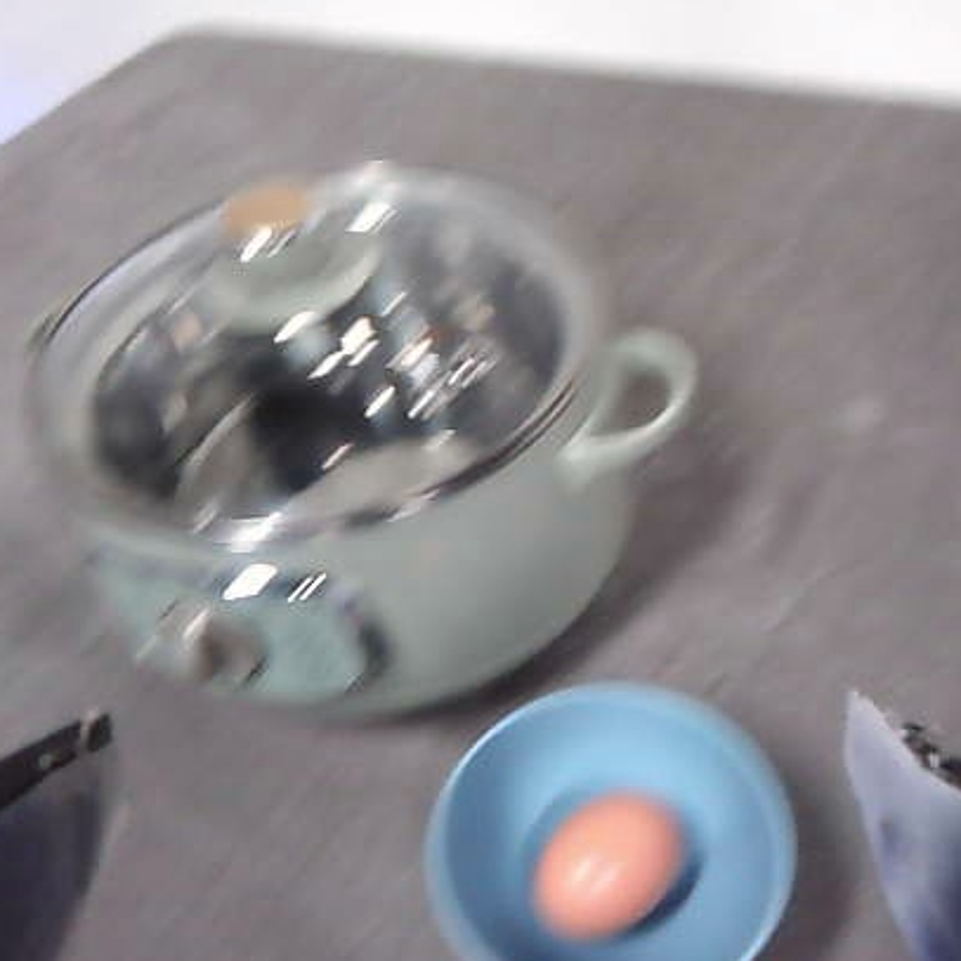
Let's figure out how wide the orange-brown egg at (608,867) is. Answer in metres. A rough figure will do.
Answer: 0.06 metres
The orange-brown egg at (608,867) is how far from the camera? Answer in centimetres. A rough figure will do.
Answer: About 37 centimetres.
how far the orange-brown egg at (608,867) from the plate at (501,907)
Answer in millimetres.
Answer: About 43 millimetres apart.
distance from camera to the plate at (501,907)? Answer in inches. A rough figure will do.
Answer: Roughly 15 inches from the viewpoint.
